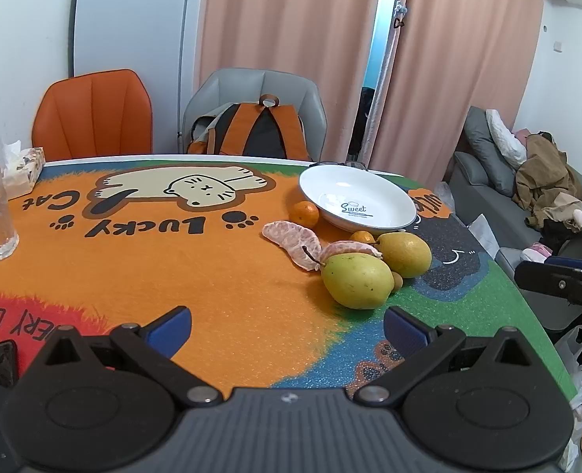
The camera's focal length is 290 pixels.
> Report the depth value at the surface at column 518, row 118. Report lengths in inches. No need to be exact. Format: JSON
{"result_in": 73}
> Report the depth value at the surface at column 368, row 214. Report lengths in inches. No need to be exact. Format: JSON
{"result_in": 19}
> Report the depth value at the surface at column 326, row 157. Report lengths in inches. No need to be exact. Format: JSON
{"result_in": 70}
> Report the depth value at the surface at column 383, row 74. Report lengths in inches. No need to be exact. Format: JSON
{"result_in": 58}
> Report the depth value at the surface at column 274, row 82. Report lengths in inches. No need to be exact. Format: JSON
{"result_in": 36}
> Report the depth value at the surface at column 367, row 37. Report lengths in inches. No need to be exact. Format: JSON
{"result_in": 53}
